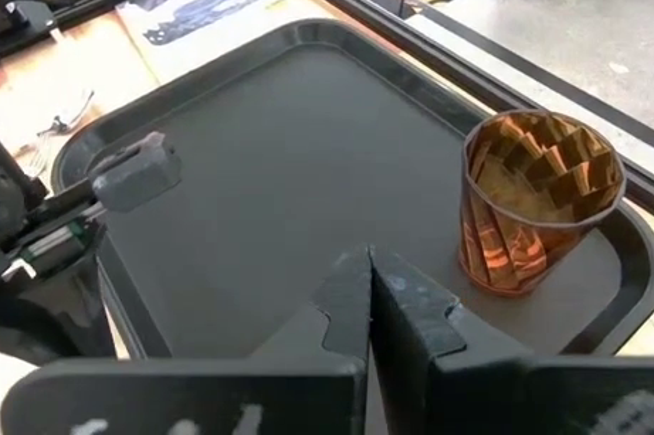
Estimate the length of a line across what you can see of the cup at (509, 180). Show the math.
Physical span ≈ 8.9 cm
Opposite edges: (467, 138), (574, 246)
Apparent span = √((574 - 467)² + (246 - 138)²) = 152 px
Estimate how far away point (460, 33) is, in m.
2.030
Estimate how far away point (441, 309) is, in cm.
7.3
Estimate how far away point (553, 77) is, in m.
1.785
